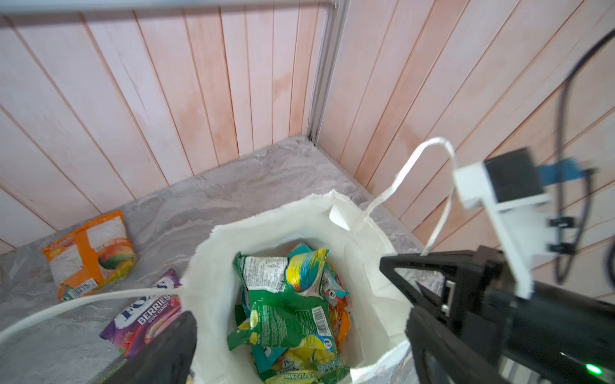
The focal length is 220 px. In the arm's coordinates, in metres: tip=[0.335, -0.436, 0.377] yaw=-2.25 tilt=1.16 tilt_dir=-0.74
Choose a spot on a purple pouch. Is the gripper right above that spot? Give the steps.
Purple pouch: pixel (144, 319)
Spot straight below the gripper: (277, 363)
Gap right in the image ≈ -0.220 m
Gap up in the image ≈ 0.059 m
Image right, in the arm's axes = (cos(yaw), sin(yaw)) = (cos(-2.25), sin(-2.25)) = (-0.628, -0.778)
Image up, in the arm's axes = (-sin(yaw), cos(yaw)) = (0.778, -0.628)
Move = gap right · image right + gap up · image up = -0.220 · (-0.628, -0.778) + 0.059 · (0.778, -0.628) = (0.184, 0.134) m
New position = tip + move = (0.335, -0.436) + (0.184, 0.134) = (0.519, -0.302) m
Length of the move = √(0.184² + 0.134²) = 0.228 m
Lined up (within 0.02 m)? 0.228 ≥ 0.02, so no
